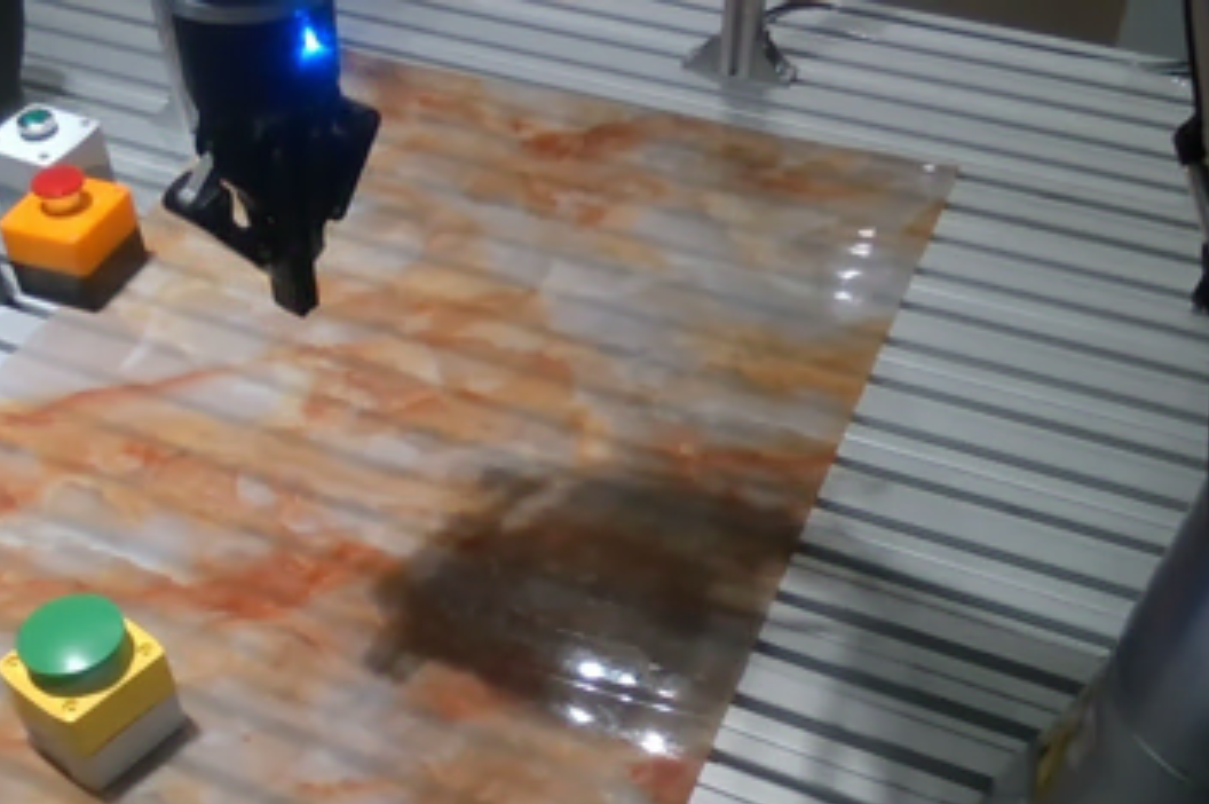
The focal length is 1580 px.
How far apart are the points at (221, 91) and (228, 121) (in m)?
0.02
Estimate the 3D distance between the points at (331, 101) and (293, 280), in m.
0.09
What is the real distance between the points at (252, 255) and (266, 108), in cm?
8.2
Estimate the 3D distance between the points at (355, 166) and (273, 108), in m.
0.09
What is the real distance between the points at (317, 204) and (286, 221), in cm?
2.4
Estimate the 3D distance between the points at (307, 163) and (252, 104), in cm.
6.2
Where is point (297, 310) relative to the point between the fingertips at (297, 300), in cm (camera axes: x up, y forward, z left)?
-0.8, -1.2, -0.2
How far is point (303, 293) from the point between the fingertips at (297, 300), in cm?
1.6
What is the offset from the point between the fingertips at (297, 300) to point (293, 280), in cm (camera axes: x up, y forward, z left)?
0.5, -2.7, -0.2
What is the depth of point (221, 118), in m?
0.73
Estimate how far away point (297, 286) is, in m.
0.82
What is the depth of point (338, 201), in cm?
81.1
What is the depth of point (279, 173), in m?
0.76
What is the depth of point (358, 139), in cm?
80.1
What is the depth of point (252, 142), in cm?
74.8
